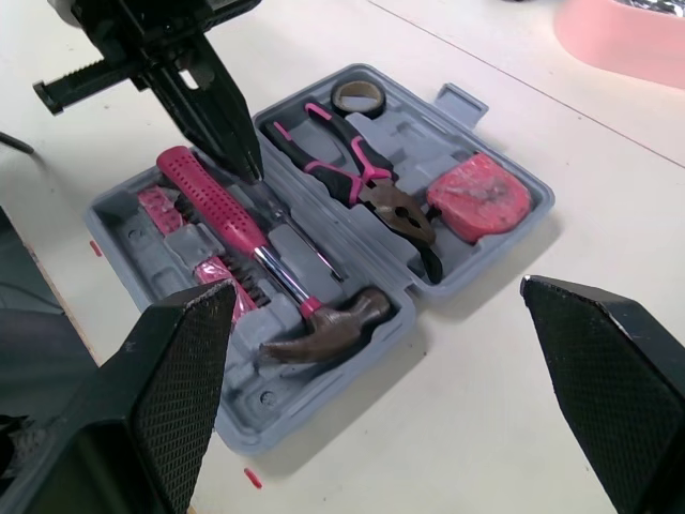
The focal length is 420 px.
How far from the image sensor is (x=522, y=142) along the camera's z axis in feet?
1.05

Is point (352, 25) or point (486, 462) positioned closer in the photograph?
point (486, 462)

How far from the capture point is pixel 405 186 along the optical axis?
0.28 metres

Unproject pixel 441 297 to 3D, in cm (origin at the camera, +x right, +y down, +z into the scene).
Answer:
(5.5, 2.2, 23.4)

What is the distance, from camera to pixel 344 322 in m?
0.23

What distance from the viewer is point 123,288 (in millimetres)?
257

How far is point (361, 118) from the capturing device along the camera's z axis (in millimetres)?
323

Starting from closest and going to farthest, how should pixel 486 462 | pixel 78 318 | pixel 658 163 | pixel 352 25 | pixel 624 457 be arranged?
1. pixel 624 457
2. pixel 486 462
3. pixel 78 318
4. pixel 658 163
5. pixel 352 25

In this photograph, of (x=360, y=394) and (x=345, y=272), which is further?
(x=345, y=272)

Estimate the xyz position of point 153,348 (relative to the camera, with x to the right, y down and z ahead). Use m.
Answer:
(-0.030, 0.014, 0.065)

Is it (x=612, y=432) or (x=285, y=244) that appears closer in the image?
(x=612, y=432)

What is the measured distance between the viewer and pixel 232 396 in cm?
21.1

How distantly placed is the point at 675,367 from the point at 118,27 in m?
0.23

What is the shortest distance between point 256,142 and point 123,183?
12.5 cm

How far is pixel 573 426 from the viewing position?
0.271ft

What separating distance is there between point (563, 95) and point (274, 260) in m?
0.29

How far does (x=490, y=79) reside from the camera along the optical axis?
1.201 ft

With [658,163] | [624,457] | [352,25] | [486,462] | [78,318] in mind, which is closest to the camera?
[624,457]

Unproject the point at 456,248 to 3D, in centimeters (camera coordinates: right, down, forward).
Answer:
(7.0, -0.6, 26.0)

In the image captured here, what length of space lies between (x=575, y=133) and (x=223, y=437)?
1.093 ft

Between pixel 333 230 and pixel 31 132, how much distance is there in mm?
277

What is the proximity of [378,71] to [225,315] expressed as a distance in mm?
312

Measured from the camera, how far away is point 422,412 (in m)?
0.21
